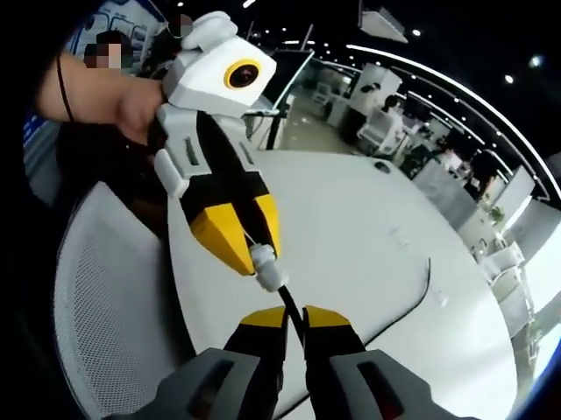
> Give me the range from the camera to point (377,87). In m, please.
Approx. 2.563 m
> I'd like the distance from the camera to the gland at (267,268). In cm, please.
Approx. 11.3 cm
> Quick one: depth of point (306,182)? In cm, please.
Approx. 56.4 cm
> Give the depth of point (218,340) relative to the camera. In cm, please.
Approx. 22.0 cm
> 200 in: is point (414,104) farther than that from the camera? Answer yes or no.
No
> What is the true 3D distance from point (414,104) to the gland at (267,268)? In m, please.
Approx. 4.110 m
